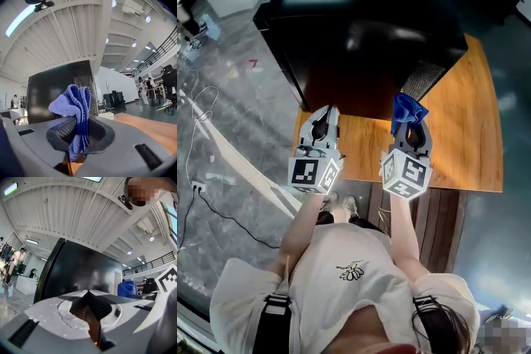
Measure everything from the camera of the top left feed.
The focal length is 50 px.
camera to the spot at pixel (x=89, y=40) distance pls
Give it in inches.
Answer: It's roughly 56.4 in from the lens.
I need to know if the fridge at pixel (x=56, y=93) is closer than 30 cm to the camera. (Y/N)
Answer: Y
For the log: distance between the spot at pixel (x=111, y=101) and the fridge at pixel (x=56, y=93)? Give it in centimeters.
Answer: Approximately 354.4 cm.
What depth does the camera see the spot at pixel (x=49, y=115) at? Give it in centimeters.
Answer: I'd say 15.6 cm.
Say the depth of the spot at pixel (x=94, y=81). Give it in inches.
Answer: Roughly 141.4 in.
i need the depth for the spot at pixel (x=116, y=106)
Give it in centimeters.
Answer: Approximately 307.5 cm.
